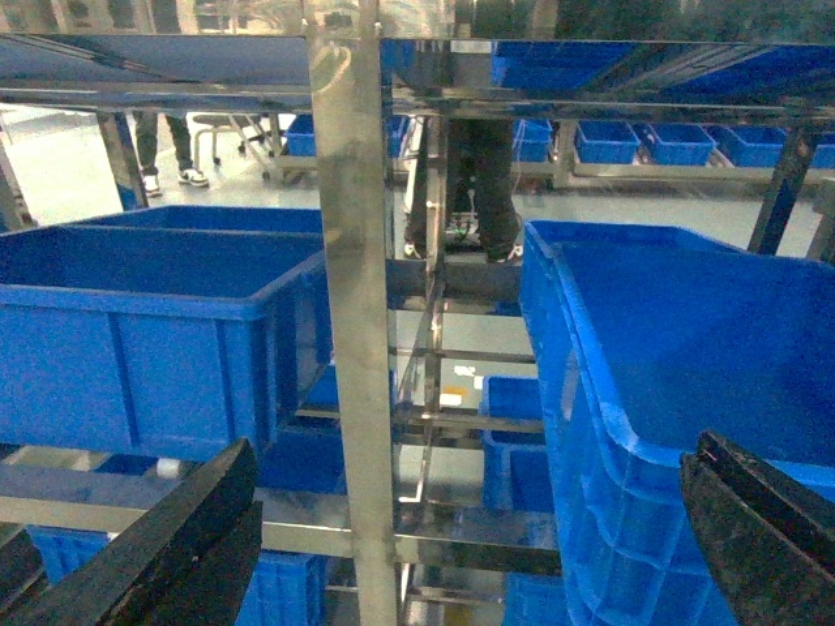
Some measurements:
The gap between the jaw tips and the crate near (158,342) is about 44.4 centimetres.
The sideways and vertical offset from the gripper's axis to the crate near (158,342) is 24.6 centimetres to the left and 18.1 centimetres down.
